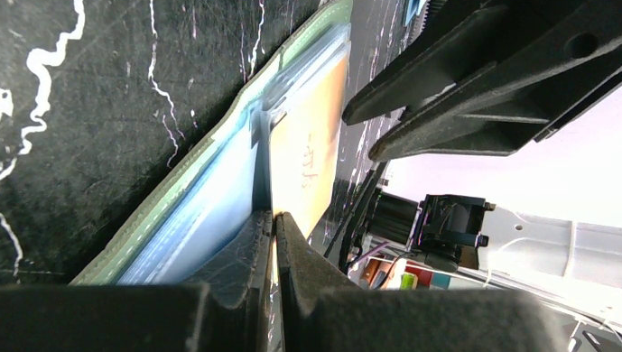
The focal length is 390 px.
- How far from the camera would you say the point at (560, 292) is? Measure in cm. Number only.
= 45.4
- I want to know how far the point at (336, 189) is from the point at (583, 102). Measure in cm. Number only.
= 16.6
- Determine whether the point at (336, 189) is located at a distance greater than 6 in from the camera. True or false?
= True.
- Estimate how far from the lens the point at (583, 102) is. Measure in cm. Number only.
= 18.0
